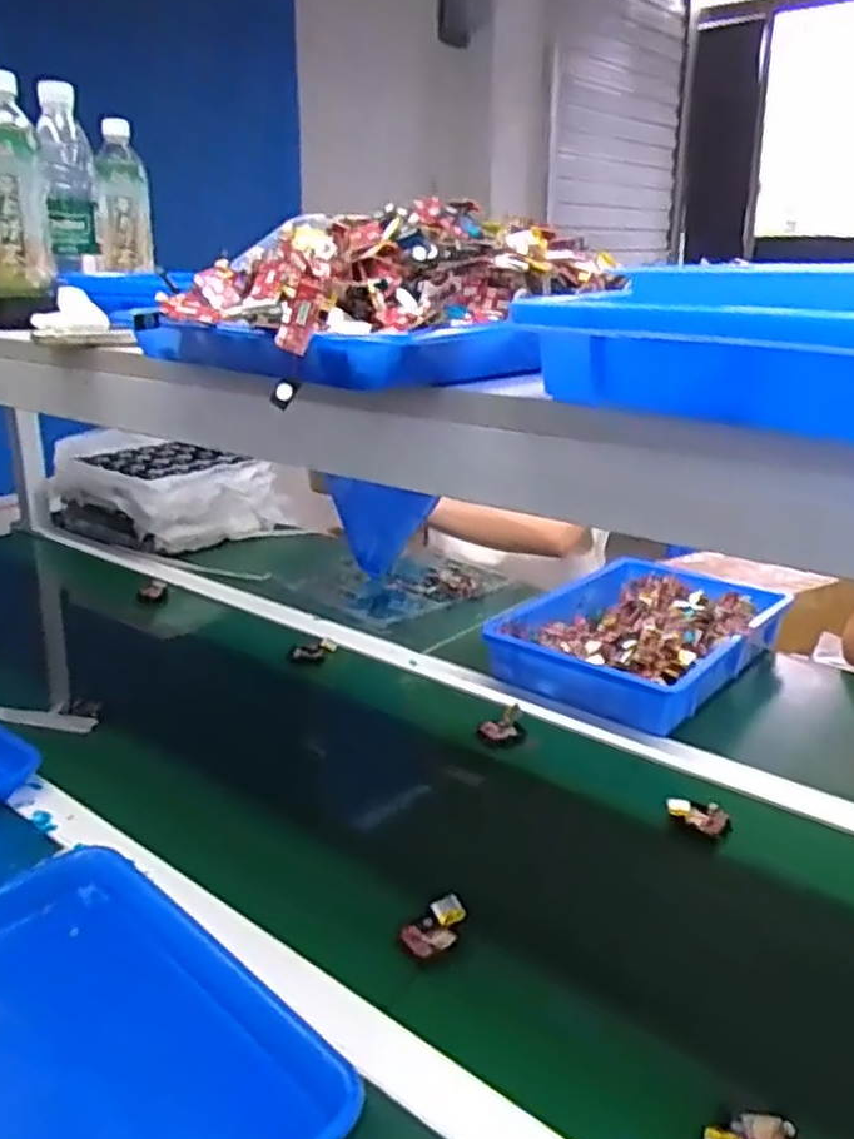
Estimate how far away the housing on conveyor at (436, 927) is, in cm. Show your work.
Edge pixels: (407, 953), (463, 904)
Real size ≈ 5.5 cm
Size in pixels = √((463 - 407)² + (953 - 904)²) = 74 px
Focal length ≈ 880 px
Depth = focal length · real size / size in pixels = 880 · 5.5 / 74 = 65.4 cm
